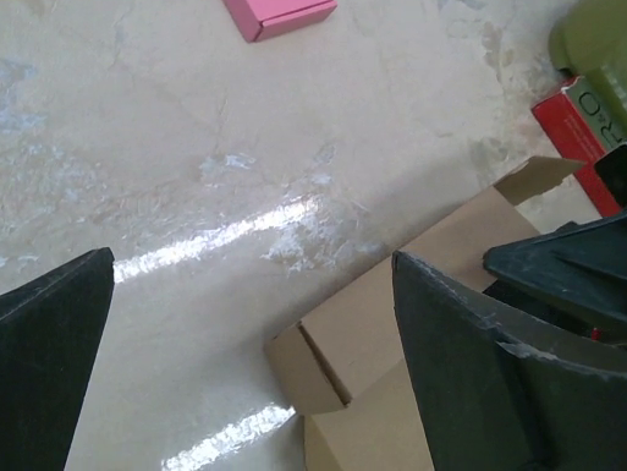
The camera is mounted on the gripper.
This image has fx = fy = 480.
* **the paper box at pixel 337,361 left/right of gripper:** right
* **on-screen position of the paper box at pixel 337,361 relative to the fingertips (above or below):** below
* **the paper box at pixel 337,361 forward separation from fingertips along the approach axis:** 1.6cm
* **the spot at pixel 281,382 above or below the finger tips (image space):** below
